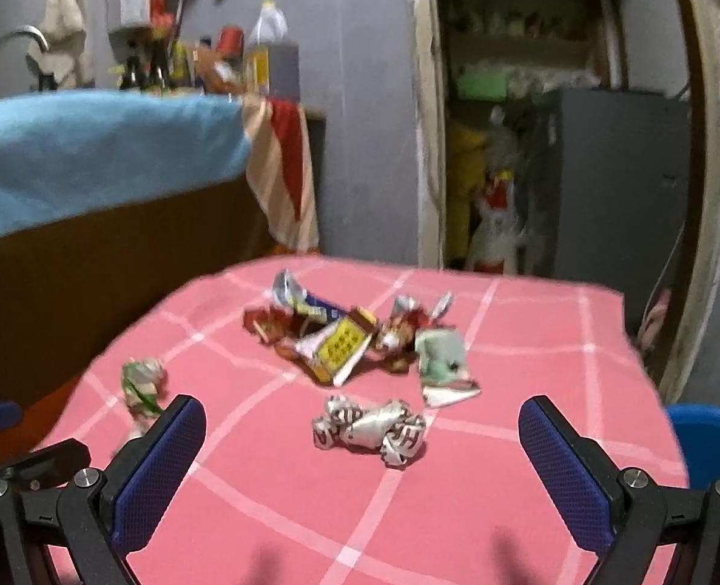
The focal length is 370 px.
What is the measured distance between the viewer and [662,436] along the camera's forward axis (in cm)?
16.6

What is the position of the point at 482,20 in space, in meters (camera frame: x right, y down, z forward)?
(0.658, -1.452, 1.525)

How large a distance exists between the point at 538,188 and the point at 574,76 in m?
0.931

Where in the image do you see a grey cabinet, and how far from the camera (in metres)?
(617, 176), 0.900 metres

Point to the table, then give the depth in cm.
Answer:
(545, 322), 31.3 cm

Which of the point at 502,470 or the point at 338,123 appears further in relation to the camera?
the point at 338,123

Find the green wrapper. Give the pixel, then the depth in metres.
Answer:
(142,383), 0.227 metres

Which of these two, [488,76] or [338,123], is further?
[488,76]

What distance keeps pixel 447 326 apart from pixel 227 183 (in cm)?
36.1

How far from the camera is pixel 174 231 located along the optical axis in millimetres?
414

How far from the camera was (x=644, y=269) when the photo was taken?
96.7 centimetres

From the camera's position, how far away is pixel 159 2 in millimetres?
688

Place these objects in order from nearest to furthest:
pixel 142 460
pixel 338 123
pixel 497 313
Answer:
1. pixel 142 460
2. pixel 497 313
3. pixel 338 123

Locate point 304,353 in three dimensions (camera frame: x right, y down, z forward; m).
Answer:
(-0.040, 0.045, 0.270)

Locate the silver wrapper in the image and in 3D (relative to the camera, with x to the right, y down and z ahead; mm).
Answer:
[372,429], at (7, 73, 191)

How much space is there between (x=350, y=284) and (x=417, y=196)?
43.5cm

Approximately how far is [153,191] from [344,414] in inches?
12.85

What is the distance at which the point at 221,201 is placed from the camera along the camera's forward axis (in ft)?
1.612

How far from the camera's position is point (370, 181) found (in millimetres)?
803

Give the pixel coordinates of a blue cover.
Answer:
[47, 152]

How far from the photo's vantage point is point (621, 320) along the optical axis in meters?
0.332

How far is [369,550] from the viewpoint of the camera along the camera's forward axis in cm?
14.5
